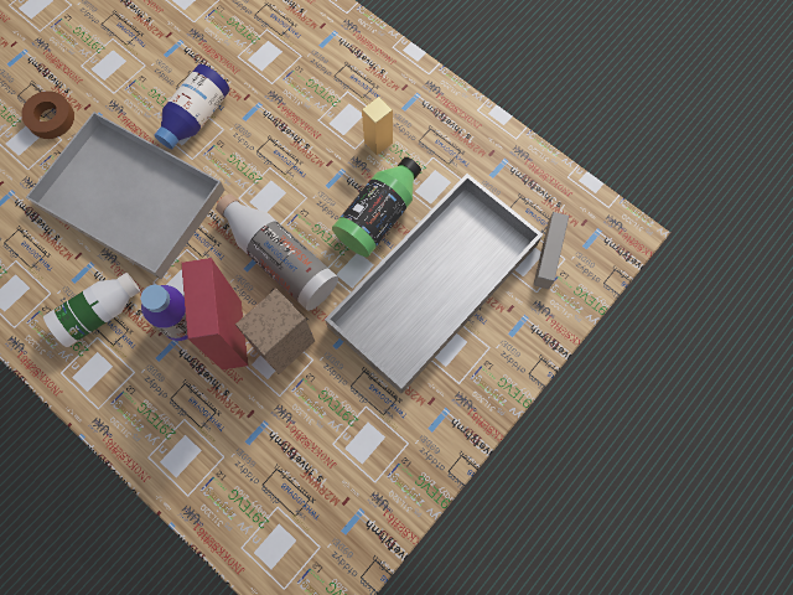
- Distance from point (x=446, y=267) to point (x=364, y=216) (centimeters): 13
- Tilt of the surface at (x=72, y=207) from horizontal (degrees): 0
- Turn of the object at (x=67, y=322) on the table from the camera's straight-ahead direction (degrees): 54
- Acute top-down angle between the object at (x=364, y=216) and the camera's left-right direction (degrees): 54
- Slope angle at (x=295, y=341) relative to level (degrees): 90
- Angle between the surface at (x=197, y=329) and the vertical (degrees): 89
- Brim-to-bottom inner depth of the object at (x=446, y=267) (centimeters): 3
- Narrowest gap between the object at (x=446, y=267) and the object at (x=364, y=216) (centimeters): 2
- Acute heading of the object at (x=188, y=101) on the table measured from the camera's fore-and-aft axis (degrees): 31
